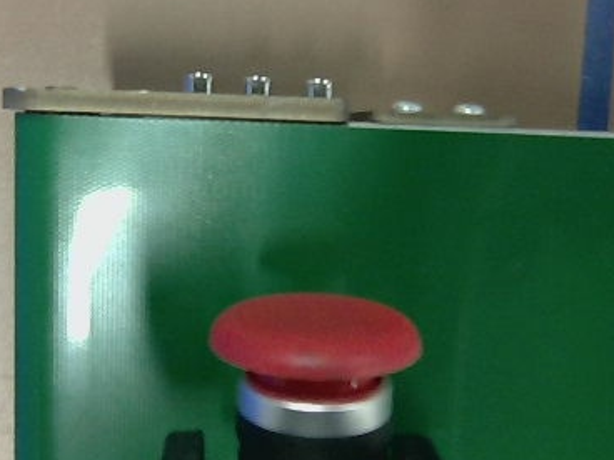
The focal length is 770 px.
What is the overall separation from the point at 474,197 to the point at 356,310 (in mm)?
44

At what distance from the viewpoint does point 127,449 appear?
7.45 inches

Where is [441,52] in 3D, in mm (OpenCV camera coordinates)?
(42, -56, 247)

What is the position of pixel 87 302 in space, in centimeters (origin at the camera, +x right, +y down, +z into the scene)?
(-5.2, 1.7, 18.2)

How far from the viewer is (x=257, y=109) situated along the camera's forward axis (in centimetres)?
17.6

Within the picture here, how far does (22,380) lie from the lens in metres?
0.187

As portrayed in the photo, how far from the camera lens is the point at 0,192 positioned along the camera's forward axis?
0.245m

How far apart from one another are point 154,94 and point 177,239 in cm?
3.4

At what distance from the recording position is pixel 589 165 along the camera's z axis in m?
0.184

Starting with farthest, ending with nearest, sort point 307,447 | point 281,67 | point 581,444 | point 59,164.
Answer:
point 281,67, point 581,444, point 59,164, point 307,447

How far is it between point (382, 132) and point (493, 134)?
2.5 centimetres

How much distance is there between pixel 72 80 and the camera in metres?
0.241

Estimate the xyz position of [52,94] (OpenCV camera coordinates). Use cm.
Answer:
(-5.8, -3.1, 17.3)

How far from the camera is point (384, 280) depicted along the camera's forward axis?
7.33 inches

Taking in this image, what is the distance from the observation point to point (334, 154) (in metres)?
0.180

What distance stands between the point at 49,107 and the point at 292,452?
0.306ft

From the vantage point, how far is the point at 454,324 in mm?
189

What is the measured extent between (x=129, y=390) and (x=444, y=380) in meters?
0.076

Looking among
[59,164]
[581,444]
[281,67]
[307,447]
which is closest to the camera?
[307,447]

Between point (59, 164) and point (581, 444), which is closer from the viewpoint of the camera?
point (59, 164)

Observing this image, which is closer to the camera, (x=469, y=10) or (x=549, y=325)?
(x=549, y=325)

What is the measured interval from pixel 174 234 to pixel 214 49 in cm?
8.5

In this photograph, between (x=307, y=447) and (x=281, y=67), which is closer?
(x=307, y=447)
